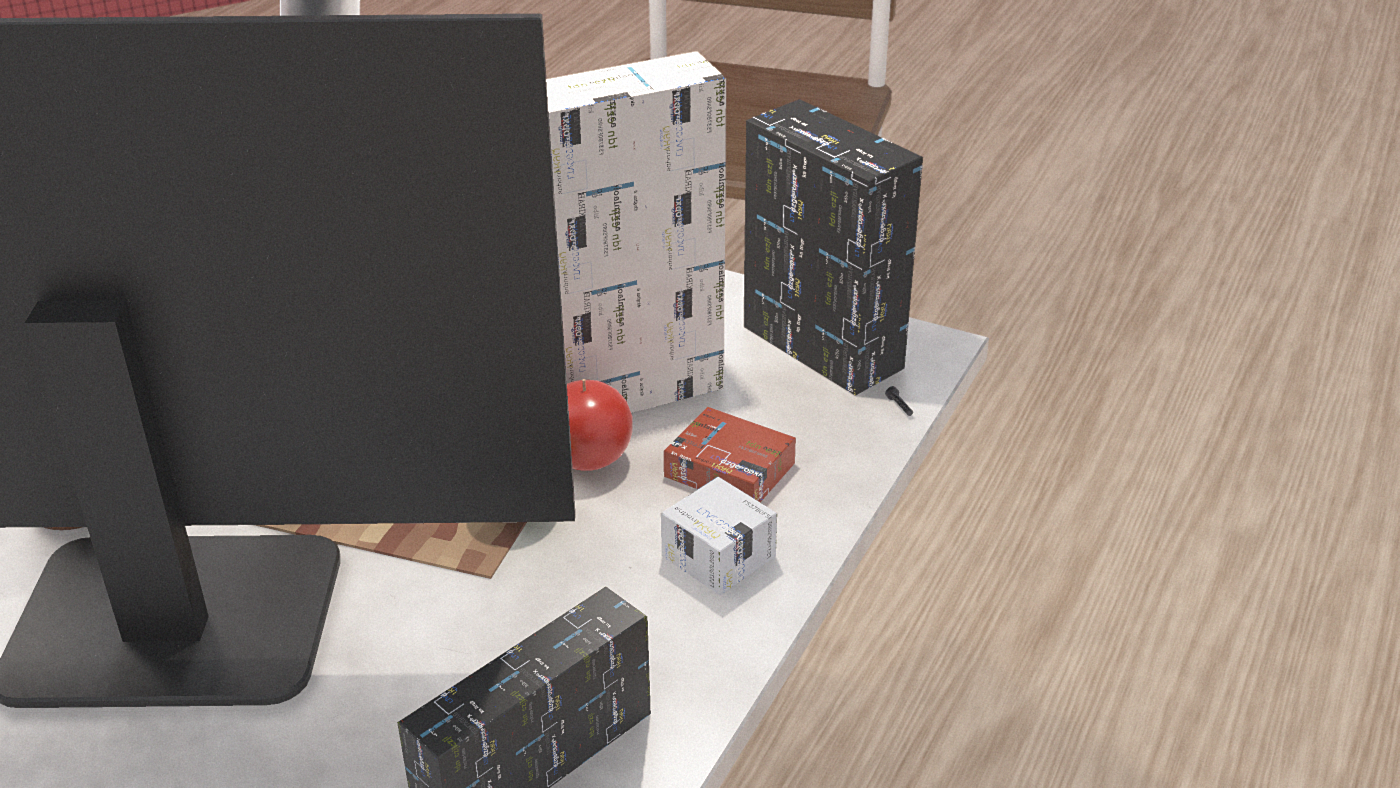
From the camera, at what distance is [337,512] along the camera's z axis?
1.074 meters

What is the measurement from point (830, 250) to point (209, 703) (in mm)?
604

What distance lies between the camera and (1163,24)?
396.8cm

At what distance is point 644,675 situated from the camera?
3.400 feet

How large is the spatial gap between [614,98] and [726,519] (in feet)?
1.064

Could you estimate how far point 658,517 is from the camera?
123.0 centimetres

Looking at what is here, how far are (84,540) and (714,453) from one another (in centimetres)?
49.0

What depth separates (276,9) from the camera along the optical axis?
4.074 m

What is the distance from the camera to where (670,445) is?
125.9 cm

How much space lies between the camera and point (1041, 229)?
10.267 feet

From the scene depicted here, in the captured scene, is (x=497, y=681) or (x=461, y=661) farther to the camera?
(x=461, y=661)

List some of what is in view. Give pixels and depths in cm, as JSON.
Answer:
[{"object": "box", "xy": [829, 243], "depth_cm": 130.5}]

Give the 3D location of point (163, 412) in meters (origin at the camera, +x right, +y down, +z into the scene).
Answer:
(-0.351, 0.012, 1.023)

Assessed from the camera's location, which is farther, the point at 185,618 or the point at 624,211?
the point at 624,211

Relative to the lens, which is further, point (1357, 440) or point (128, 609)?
point (1357, 440)

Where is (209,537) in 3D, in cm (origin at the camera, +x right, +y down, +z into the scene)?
(-37.6, 11.0, 119.8)

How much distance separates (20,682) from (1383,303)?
100.25 inches

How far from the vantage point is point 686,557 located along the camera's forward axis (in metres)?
1.168
